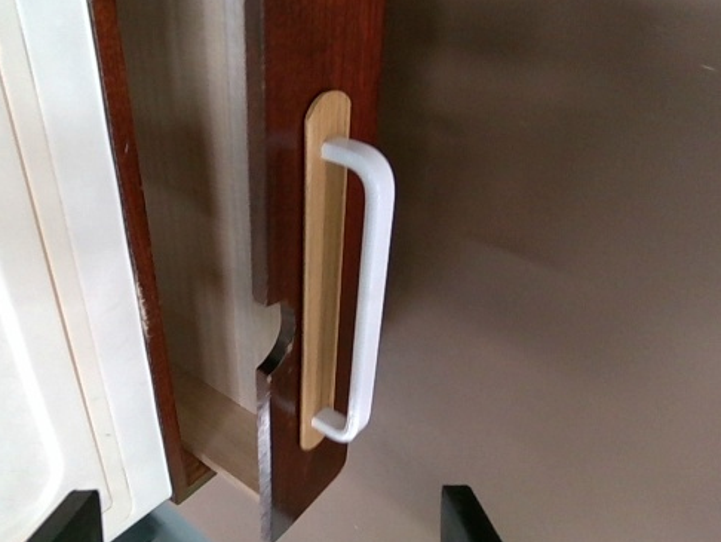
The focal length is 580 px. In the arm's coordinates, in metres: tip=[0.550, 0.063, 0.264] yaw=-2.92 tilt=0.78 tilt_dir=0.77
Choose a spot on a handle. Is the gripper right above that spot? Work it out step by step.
Handle: at (356, 156)
Going straight down, the gripper lands at: (579, 189)
Gap right in the image ≈ -0.052 m
Gap up in the image ≈ 0.050 m
Image right, in the arm's axes = (cos(yaw), sin(yaw)) = (cos(-2.92), sin(-2.92)) = (-0.976, -0.220)
Image up, in the arm's axes = (-sin(yaw), cos(yaw)) = (0.220, -0.976)
Move = gap right · image right + gap up · image up = -0.052 · (-0.976, -0.220) + 0.050 · (0.220, -0.976) = (0.062, -0.037) m
Goal = tip + move = (0.550, 0.063) + (0.062, -0.037) = (0.612, 0.026) m
Length of the move = √(0.062² + (-0.037)²) = 0.072 m
Lined up (within 0.02 m)? 0.072 ≥ 0.02, so no
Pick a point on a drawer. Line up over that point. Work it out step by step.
Drawer: at (248, 37)
Going straight down, the gripper lands at: (579, 189)
Gap right in the image ≈ -0.075 m
Gap up in the image ≈ 0.099 m
Image right, in the arm's axes = (cos(yaw), sin(yaw)) = (cos(-2.92), sin(-2.92)) = (-0.976, -0.220)
Image up, in the arm's axes = (-sin(yaw), cos(yaw)) = (0.220, -0.976)
Move = gap right · image right + gap up · image up = -0.075 · (-0.976, -0.220) + 0.099 · (0.220, -0.976) = (0.095, -0.080) m
Goal = tip + move = (0.550, 0.063) + (0.095, -0.080) = (0.645, -0.017) m
Length of the move = √(0.095² + (-0.080)²) = 0.124 m
Lined up before the move (within 0.02 m)? 0.124 ≥ 0.02, so no
